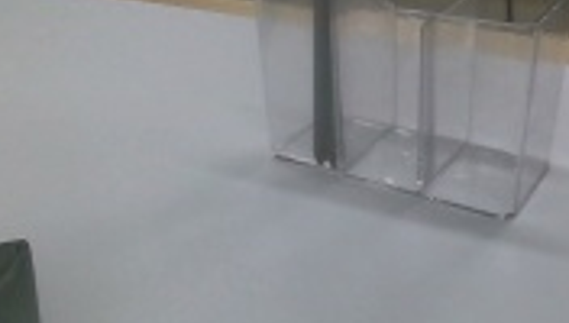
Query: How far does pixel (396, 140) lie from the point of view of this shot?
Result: 0.307 meters
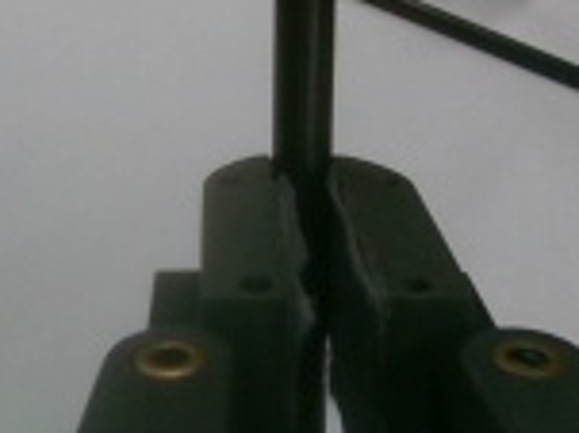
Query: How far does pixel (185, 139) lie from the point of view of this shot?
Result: 0.239 meters
